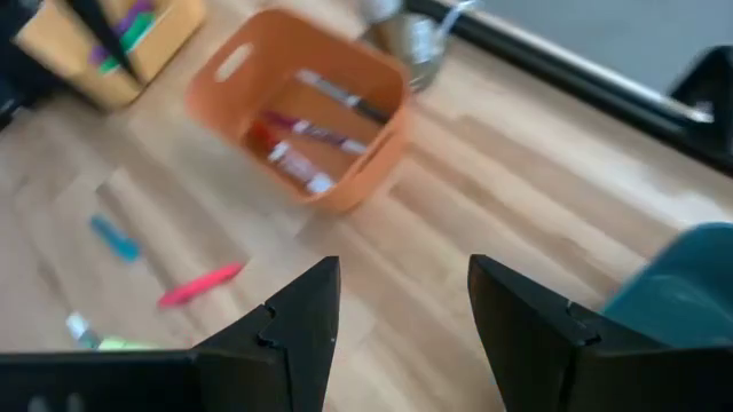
If the blue marker @ (126, 247) is struck on the side facing away from the pink marker @ (296, 125), which way does it get knocked from the camera's view, right or left?
(a) right (b) left
a
If the pink marker @ (296, 125) got shoved away from the blue marker @ (126, 247), would it move to the right from the camera's view?
(a) yes (b) no
a
